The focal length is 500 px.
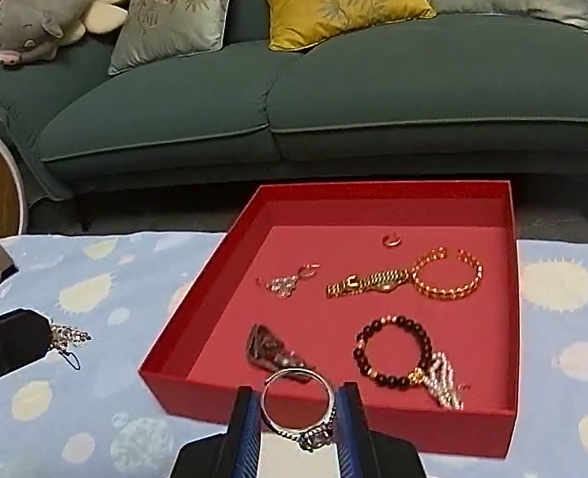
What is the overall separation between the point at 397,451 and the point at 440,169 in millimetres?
924

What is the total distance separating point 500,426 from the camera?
0.235 meters

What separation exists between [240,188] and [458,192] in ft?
3.609

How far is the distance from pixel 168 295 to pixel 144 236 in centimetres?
12.5

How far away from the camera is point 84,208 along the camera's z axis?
60.78 inches

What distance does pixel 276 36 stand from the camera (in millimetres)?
1208

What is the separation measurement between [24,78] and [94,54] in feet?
0.872

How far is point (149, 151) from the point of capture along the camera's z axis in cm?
111.0

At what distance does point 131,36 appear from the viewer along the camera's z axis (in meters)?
1.389

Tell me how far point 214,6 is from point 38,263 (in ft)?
3.255

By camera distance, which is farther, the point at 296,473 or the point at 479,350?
the point at 479,350

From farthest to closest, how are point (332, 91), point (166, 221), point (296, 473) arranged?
1. point (166, 221)
2. point (332, 91)
3. point (296, 473)

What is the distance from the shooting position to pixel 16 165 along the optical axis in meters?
1.259

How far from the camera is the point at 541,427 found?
0.863ft

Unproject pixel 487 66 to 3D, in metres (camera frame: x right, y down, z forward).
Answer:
(0.358, -0.324, 0.844)

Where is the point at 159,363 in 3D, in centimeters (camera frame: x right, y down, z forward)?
(-9.5, 8.7, 33.5)

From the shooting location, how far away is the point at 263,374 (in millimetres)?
354

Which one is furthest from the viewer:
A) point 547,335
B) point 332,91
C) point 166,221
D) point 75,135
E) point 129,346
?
point 166,221

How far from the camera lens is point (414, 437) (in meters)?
0.264

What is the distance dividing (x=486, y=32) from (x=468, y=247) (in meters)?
0.729

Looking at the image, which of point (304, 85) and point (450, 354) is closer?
point (450, 354)

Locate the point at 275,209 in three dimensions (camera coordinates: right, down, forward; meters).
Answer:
(-0.018, -0.029, 0.498)

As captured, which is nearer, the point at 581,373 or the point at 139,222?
the point at 581,373
